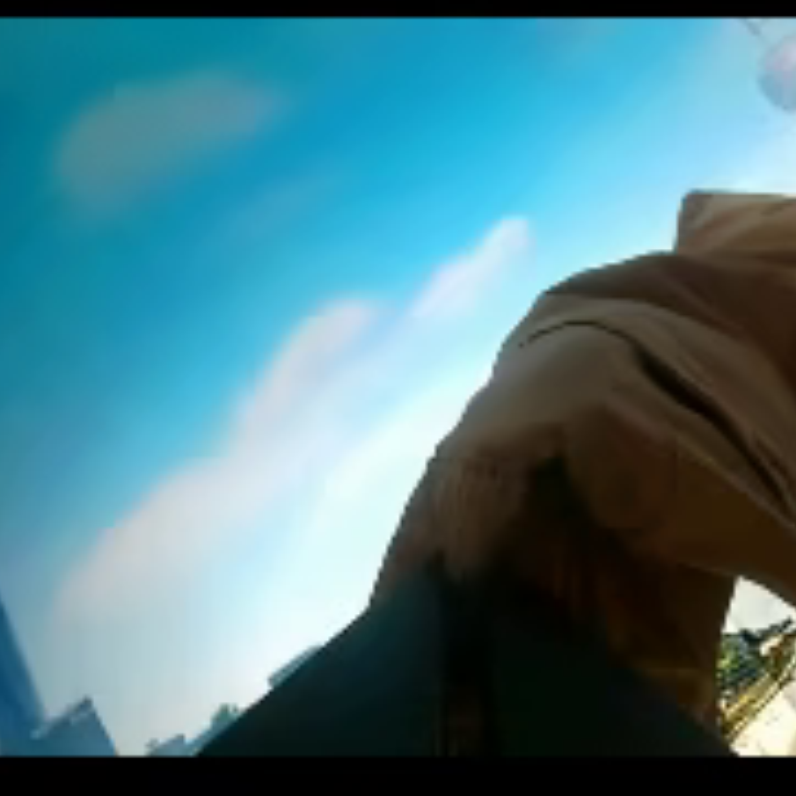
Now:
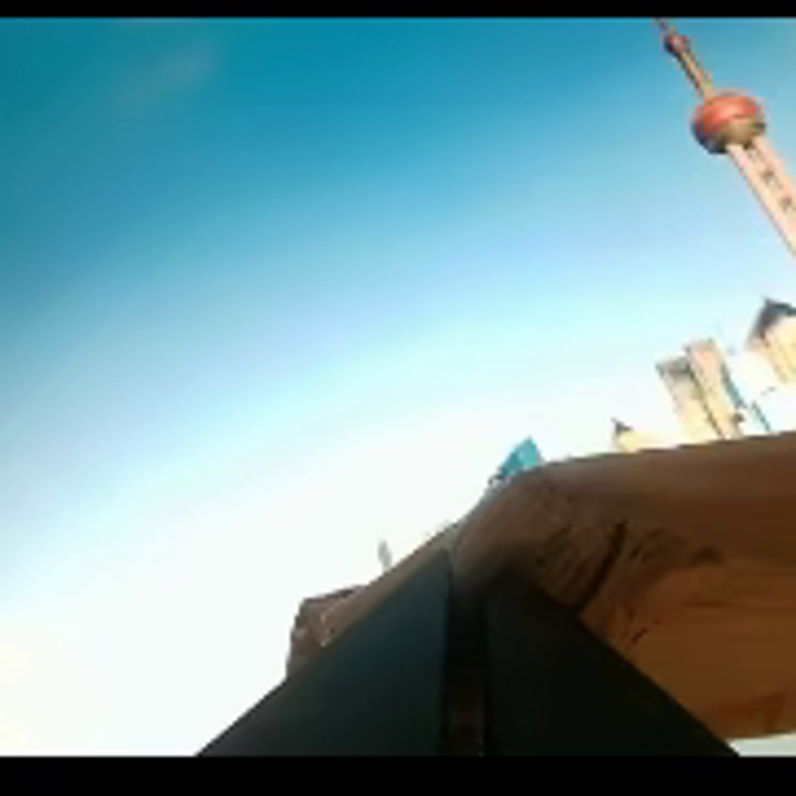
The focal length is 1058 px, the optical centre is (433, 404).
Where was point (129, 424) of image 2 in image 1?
[207, 588]
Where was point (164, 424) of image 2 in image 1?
[242, 583]
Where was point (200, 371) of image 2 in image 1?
[267, 517]
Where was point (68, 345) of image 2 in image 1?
[130, 510]
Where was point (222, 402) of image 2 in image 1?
[296, 548]
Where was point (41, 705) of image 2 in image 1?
out of view
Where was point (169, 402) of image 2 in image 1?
[242, 557]
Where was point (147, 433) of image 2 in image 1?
[226, 595]
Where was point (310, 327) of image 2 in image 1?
[373, 445]
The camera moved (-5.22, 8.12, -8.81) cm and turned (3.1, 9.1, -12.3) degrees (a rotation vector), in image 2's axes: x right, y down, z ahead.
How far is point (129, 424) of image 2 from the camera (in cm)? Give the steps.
In image 1: (207, 588)
Lens distortion: small
Corrected for the turn = (207, 588) rotated by (-3.1, -9.1, 12.3) degrees = (-22, 584)
Disparity in y = 584 - 424 = 160 px
Pixels from centre = 584 - 404 = 180 px
Depth = (focal length · move down - pixels from centre · move ahead) / disparity = (1058 · 8.12 - 180 · (-8.81)) / 160 = (8590.96 - (-1585.8)) / 160 = 10176.76 / 160 = 63.6 cm
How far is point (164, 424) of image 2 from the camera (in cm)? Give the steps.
In image 1: (242, 583)
Lens distortion: small
Corrected for the turn = (242, 583) rotated by (-3.1, -9.1, 12.3) degrees = (17, 586)
Disparity in y = 586 - 424 = 162 px
Pixels from centre = 586 - 404 = 182 px
Depth = (focal length · move down - pixels from centre · move ahead) / disparity = (1058 · 8.12 - 182 · (-8.81)) / 162 = (8590.96 - (-1603.42)) / 162 = 10194.38 / 162 = 62.9 cm
